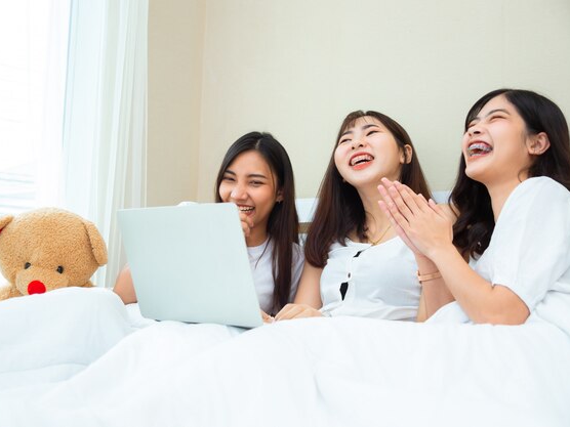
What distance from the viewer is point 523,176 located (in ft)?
4.76

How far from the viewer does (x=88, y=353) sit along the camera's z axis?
3.55 ft

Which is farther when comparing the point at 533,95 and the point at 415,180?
the point at 415,180

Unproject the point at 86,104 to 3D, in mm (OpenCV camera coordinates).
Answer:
(-864, -473, 2414)

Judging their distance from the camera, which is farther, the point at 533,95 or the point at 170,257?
the point at 533,95

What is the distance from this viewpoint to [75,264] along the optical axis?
168 centimetres

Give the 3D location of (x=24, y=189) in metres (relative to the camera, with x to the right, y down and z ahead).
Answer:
(-1.07, -0.10, 2.27)

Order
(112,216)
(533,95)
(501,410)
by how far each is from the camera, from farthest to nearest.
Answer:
(112,216) → (533,95) → (501,410)

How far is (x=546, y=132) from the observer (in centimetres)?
144

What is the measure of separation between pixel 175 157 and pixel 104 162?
49cm

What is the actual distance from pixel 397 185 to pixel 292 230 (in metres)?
0.59

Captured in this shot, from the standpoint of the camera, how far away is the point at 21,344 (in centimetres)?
102

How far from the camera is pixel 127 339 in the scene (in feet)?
3.18

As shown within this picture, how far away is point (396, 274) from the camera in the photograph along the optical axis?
158 centimetres

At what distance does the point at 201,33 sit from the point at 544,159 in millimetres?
2034

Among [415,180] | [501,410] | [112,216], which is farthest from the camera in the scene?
[112,216]

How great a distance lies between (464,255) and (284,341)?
0.85m

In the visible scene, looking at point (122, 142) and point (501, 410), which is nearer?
point (501, 410)

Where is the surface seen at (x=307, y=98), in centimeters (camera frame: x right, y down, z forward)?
(10, -51, 249)

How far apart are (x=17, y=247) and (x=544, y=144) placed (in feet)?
4.89

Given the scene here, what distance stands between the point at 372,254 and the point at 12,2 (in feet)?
5.87

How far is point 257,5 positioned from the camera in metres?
2.72

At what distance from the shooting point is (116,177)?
94.8 inches
